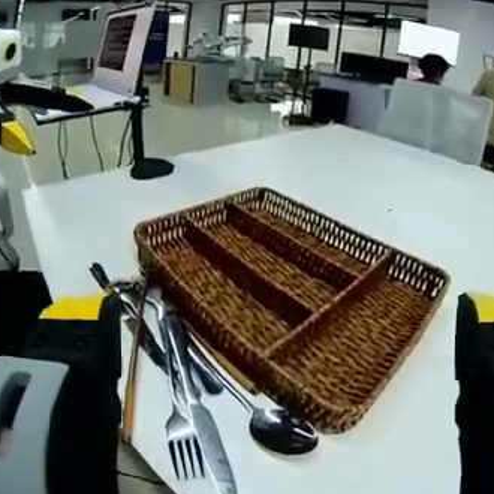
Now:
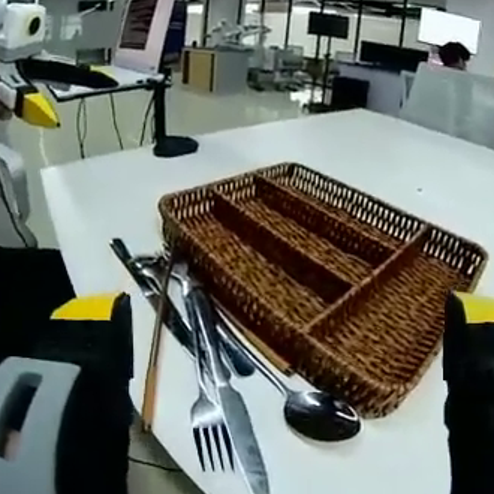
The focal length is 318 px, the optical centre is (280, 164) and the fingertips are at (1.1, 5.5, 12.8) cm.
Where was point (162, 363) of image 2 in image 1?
[139, 382]
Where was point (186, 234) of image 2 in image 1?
[159, 261]
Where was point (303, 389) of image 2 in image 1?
[266, 407]
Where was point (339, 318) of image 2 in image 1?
[301, 342]
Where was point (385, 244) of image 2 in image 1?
[348, 270]
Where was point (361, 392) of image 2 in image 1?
[318, 411]
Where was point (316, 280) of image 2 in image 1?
[280, 306]
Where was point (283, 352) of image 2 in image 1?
[248, 373]
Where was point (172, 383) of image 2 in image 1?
[149, 401]
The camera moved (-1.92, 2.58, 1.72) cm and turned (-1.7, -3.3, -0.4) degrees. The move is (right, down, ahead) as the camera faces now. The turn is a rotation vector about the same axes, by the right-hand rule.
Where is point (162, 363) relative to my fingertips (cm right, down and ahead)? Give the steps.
Match in image 1: (139, 382)
Lens distortion: too large to triangulate
Estimated depth ≈ 21.9 cm
Right of the camera ≈ -10.2 cm
Down from the camera ≈ 17.2 cm
Offset = (right, down, depth) - fingertips = (-10.2, 17.2, 21.9) - (1.1, 5.5, 12.8) = (-11.3, 11.7, 9.1) cm
Would closing now pinch that exact spot? no
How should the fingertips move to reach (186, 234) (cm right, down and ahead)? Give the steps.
Match in image 1: (159, 261)
Lens distortion: too large to triangulate
Estimated depth ≈ 33.1 cm
Right of the camera ≈ -10.3 cm
Down from the camera ≈ 7.7 cm
Offset = (right, down, depth) - fingertips = (-10.3, 7.7, 33.1) - (1.1, 5.5, 12.8) = (-11.4, 2.2, 20.3) cm
Would closing now pinch that exact spot? no
